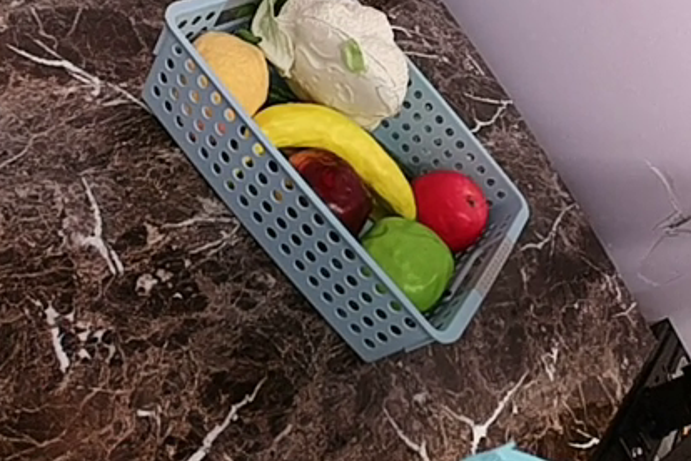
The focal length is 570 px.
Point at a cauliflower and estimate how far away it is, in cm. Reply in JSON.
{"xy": [334, 47], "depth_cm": 37.7}
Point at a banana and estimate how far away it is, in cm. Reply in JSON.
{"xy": [304, 126], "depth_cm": 40.2}
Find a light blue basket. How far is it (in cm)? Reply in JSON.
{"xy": [322, 259], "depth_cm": 37.6}
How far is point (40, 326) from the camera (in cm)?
27.2
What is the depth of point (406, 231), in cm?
40.4
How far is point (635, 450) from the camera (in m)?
0.57
